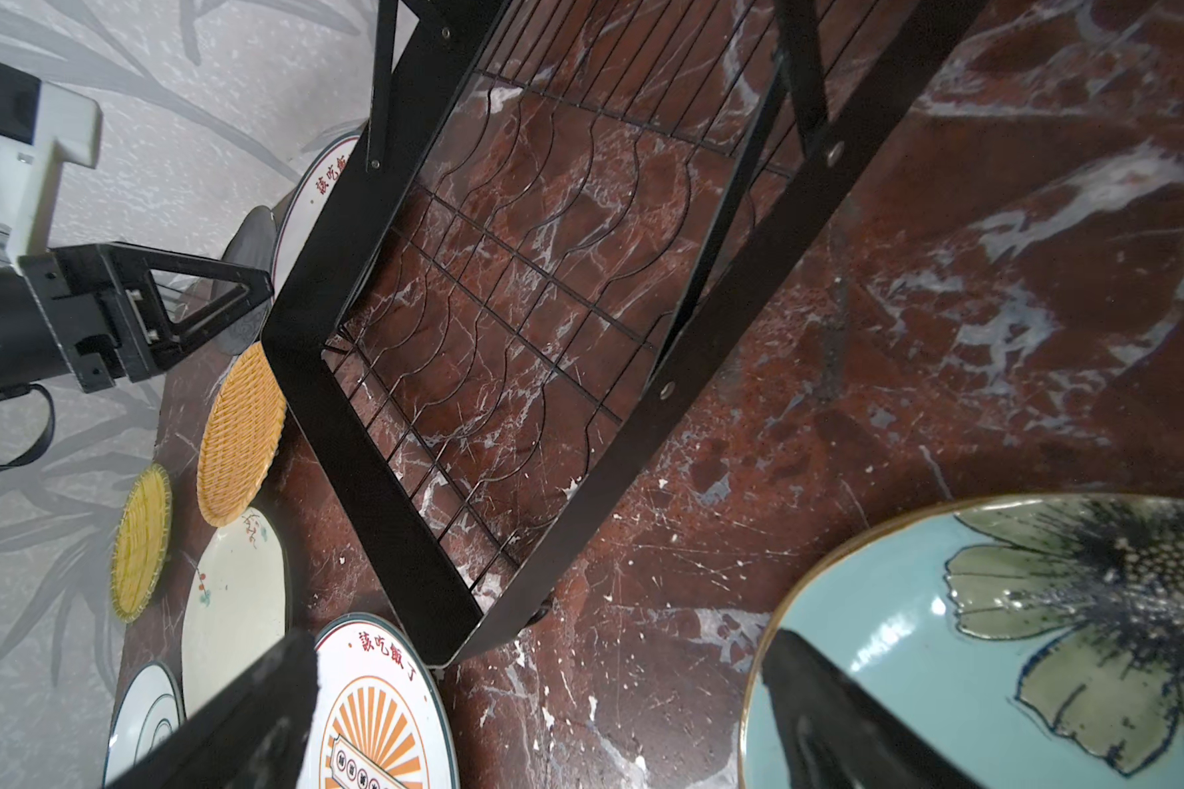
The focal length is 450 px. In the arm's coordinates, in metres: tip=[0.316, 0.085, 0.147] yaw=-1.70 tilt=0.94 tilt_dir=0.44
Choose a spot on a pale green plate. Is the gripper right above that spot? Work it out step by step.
Pale green plate: pixel (985, 648)
Where the gripper would land: (712, 585)
Offset right in the picture: about 0.087 m
Offset up in the picture: about -0.012 m
Picture right, in the arm's axes = (cos(yaw), sin(yaw)) = (cos(-1.70), sin(-1.70)) = (-0.129, -0.992)
Picture up, in the arm's axes = (-sin(yaw), cos(yaw)) = (0.992, -0.129)
Move = offset right * picture right + offset up * picture up = 0.087 * (-0.129, -0.992) + (-0.012) * (0.992, -0.129) = (-0.023, -0.085) m
Target = tip + move = (0.316, 0.085) + (-0.023, -0.085) = (0.293, 0.000) m
Distance to move = sqrt((-0.023)^2 + (-0.085)^2) = 0.088 m
Lined up (within 0.02 m)? 0.088 >= 0.02, so no
